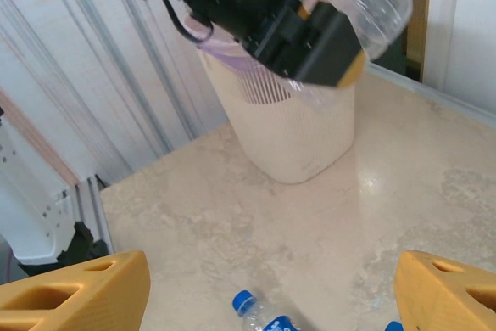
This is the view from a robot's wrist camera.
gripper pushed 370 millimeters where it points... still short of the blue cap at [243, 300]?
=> no
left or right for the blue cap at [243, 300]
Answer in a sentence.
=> Relative to the end effector, the blue cap at [243, 300] falls on the left.
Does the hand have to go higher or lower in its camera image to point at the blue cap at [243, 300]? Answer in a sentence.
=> To line up on the blue cap at [243, 300], the camera view shows the gripper should go down.
